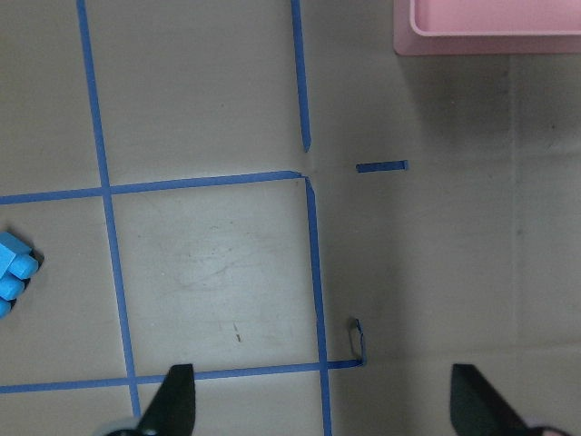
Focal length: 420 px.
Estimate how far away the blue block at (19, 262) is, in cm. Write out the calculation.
Actual size ≈ 4.6 cm
Edge pixels: (19, 240), (19, 278)
Apparent size = 278 − 240 = 38 px
Distance from the camera = focal length × actual size / apparent size = 420 × 4.6 / 38 = 50.8 cm
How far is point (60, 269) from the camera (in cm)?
50.8
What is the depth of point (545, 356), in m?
0.519
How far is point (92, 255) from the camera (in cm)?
50.6
